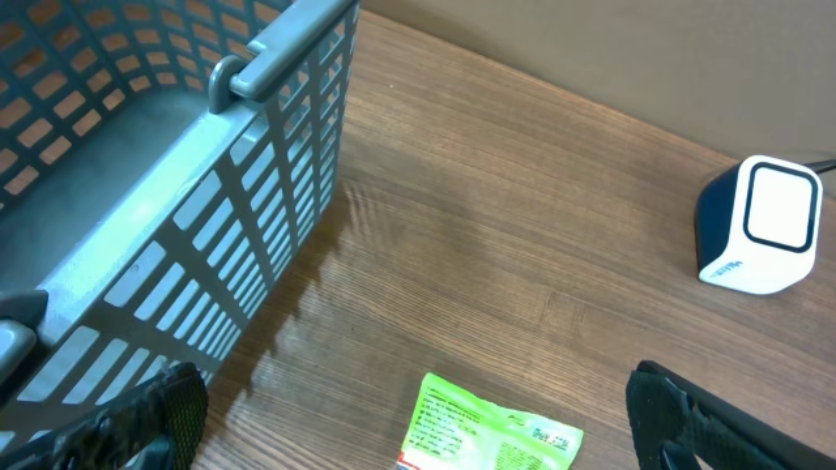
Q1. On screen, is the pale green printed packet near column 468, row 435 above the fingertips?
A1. nope

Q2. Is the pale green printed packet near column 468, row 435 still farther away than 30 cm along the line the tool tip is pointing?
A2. nope

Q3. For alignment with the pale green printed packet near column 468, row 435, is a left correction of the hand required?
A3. nope

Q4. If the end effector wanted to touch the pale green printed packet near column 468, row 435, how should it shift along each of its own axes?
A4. right 4.1 cm, down 22.4 cm, forward 16.6 cm

